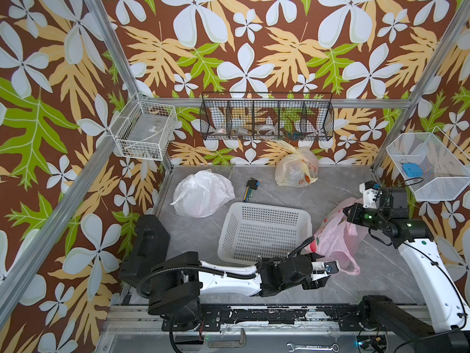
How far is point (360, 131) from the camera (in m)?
1.092
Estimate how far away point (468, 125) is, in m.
0.692
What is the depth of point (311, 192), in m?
1.125
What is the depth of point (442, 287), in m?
0.426
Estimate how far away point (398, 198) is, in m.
0.560
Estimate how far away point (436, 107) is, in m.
0.832
